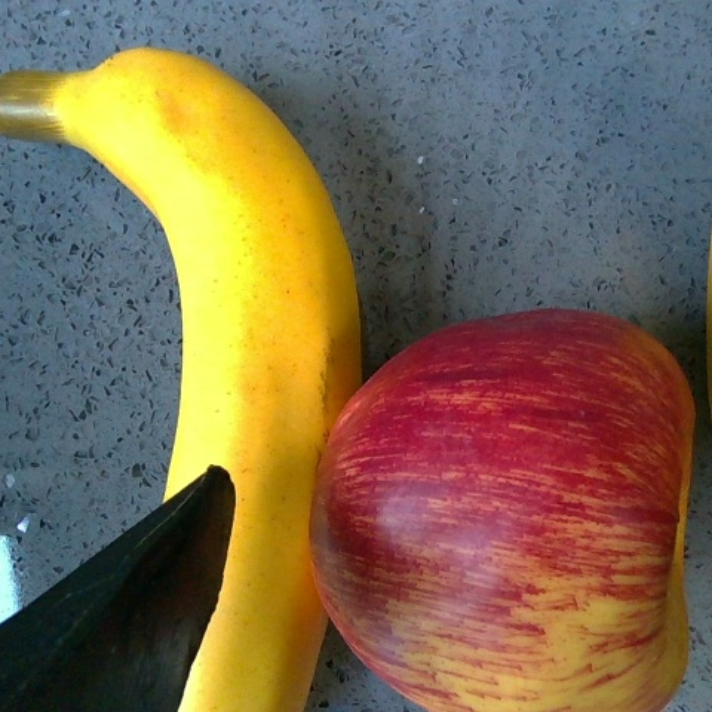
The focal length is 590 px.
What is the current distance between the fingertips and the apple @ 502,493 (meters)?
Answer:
about 0.022m
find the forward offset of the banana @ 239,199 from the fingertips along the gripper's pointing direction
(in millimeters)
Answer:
about 50mm
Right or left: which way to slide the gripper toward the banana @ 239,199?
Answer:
left
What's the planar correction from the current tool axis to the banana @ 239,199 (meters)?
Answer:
left: 0.046m; up: 0.037m
